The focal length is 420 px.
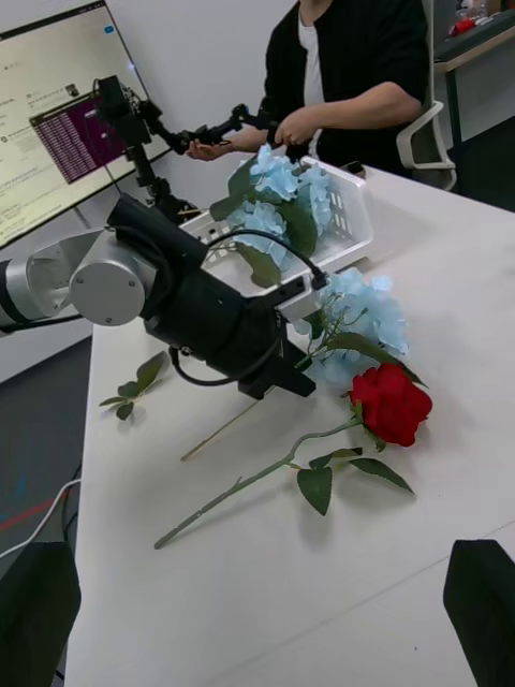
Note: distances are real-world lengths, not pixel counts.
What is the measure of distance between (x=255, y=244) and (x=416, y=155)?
100.2 cm

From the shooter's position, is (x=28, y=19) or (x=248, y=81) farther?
(x=248, y=81)

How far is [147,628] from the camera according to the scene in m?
0.37

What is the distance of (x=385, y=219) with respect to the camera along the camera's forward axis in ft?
2.51

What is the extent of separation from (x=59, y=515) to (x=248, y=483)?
4.837ft

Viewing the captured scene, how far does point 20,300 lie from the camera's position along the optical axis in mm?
400

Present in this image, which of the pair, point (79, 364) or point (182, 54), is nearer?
point (182, 54)

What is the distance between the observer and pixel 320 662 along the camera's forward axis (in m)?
0.30

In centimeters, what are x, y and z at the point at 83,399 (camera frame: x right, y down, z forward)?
(-87.1, 28.3, 216.9)

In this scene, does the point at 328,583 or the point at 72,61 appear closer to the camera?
the point at 328,583

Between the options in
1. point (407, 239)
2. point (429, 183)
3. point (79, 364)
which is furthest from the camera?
point (79, 364)

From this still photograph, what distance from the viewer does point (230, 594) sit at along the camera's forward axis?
0.37 m

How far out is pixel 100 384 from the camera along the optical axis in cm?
72.2

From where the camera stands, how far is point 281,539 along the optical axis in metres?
0.39

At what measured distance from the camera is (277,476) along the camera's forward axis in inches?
17.41

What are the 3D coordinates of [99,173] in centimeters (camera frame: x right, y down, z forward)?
(-70.6, -79.3, 193.6)

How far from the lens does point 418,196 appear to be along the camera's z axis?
776 millimetres

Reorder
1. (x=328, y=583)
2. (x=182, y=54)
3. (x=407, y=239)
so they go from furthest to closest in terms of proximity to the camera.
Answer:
(x=182, y=54) > (x=407, y=239) > (x=328, y=583)

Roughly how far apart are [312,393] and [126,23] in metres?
2.12

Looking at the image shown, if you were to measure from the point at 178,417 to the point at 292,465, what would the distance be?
0.20 meters

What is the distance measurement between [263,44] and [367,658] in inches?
97.18

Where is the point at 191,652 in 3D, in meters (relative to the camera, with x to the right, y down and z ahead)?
(-0.050, 0.254, 0.345)

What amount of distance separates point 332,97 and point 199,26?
4.113 ft
